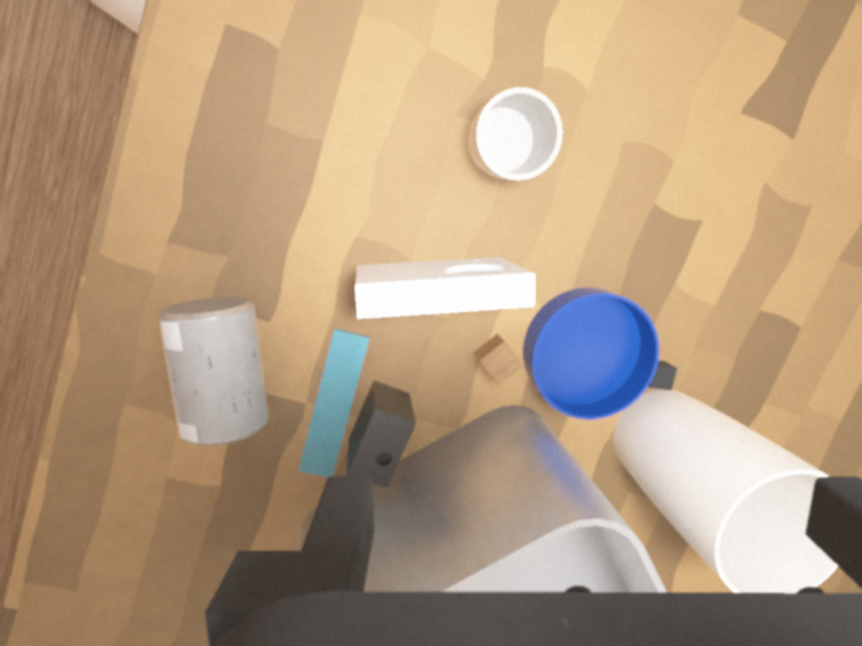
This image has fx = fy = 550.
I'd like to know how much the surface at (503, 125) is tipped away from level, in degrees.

0

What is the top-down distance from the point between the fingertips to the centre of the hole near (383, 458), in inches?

6.0

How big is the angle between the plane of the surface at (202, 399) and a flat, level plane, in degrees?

5

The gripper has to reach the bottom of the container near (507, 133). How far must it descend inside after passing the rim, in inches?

2.2

